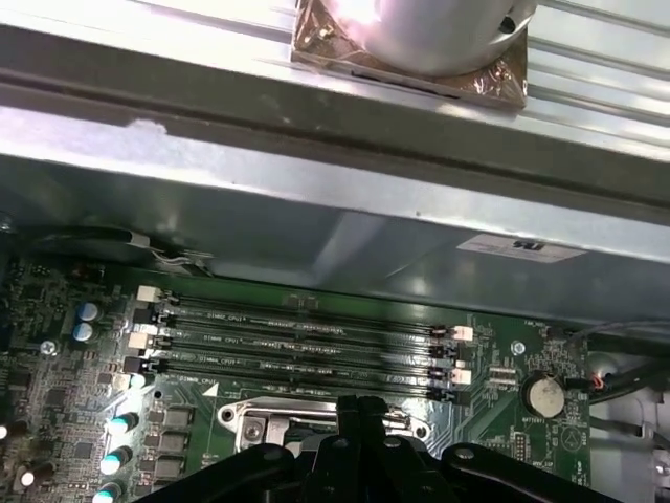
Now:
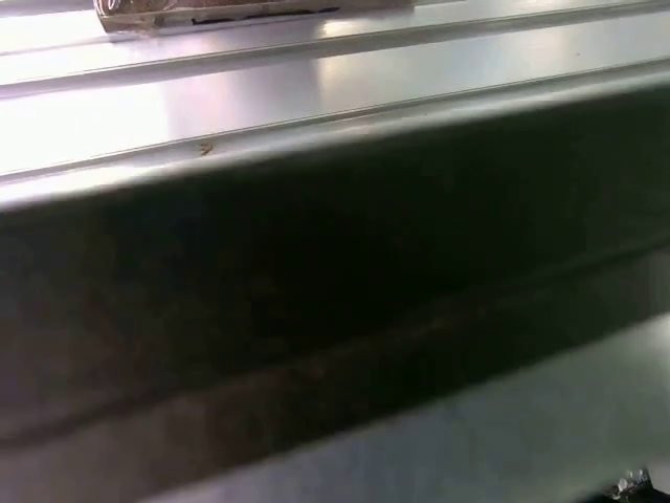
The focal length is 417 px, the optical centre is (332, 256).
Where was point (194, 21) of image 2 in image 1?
[352, 73]
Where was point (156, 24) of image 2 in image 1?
[326, 66]
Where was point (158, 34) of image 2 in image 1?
[324, 73]
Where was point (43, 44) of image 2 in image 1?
[246, 55]
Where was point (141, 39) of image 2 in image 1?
[310, 72]
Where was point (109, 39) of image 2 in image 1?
[290, 65]
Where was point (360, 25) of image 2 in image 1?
[471, 114]
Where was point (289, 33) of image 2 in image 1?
[416, 102]
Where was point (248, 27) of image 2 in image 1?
[388, 89]
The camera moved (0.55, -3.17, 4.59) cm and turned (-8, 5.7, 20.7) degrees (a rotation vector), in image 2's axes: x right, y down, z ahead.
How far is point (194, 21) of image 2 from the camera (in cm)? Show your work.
Match in image 1: (352, 73)
Lens distortion: small
Without the rotation = (352, 73) rotated by (8, -5.7, -20.7) degrees = (229, 11)
Shift in x = 229 - 194 = 35 px
Pixels from centre = 229 - 332 = -103 px
Depth = (focal length * move right - pixels from centre * move ahead) / shift = (417 * 0.55 - (-103) * 4.59) / 35 = (229.35 - (-472.77)) / 35 = 702.12 / 35 = 20.1 cm
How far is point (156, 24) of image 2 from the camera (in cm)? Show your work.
Match in image 1: (326, 66)
Lens distortion: small
Without the rotation = (326, 66) rotated by (8, -5.7, -20.7) degrees = (199, 12)
Shift in x = 199 - 156 = 43 px
Pixels from centre = 199 - 332 = -133 px
Depth = (focal length * move right - pixels from centre * move ahead) / shift = (417 * 0.55 - (-133) * 4.59) / 43 = (229.35 - (-610.47)) / 43 = 839.82 / 43 = 19.5 cm
